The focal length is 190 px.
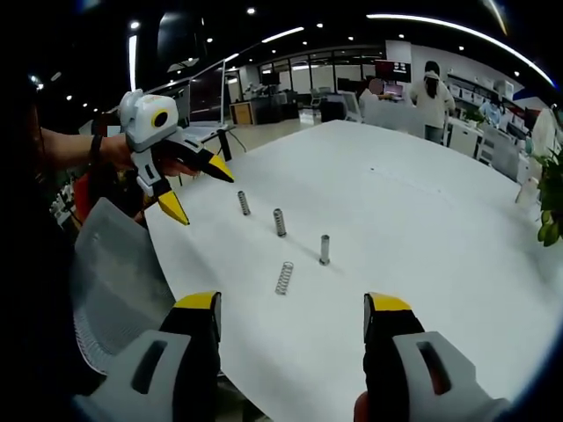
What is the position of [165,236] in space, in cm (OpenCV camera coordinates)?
(-30.0, 5.4, 38.2)

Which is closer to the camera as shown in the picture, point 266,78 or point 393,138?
point 393,138

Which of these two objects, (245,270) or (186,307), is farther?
(245,270)

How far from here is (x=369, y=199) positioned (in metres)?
0.41

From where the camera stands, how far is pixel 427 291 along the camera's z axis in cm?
21.2

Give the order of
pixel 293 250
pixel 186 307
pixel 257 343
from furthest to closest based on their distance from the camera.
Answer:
1. pixel 293 250
2. pixel 257 343
3. pixel 186 307

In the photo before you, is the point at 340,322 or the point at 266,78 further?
the point at 266,78

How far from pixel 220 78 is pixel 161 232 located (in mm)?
508

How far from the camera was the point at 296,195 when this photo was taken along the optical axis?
1.465 feet

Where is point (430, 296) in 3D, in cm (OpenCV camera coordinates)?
(21.7, 12.5, 20.3)

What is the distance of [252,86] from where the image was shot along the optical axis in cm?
460.7

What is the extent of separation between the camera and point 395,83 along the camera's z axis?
2194 millimetres

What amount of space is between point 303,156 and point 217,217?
0.37m

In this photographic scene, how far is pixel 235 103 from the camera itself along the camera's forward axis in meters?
4.57

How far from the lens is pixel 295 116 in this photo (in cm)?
484.8

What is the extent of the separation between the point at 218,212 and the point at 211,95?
0.44m

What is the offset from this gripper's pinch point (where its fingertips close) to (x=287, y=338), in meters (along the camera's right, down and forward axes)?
(-0.006, 0.097, 0.077)

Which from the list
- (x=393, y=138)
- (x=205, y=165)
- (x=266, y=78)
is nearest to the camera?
(x=205, y=165)

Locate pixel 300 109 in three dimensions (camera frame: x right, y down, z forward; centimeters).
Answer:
(35.4, -316.0, 494.7)

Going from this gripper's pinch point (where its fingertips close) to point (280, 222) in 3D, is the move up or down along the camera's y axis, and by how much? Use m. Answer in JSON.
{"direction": "up", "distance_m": 0.048}

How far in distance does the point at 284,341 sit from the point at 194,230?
0.31 m

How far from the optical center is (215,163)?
24.6 cm

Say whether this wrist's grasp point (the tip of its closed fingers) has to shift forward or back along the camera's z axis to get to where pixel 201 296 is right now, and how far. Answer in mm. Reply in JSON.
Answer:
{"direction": "back", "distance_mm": 35}

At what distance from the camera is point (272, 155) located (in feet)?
2.23

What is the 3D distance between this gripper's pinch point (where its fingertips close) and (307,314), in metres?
0.13

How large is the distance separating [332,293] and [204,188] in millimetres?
481

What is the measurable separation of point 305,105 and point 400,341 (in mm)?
6003
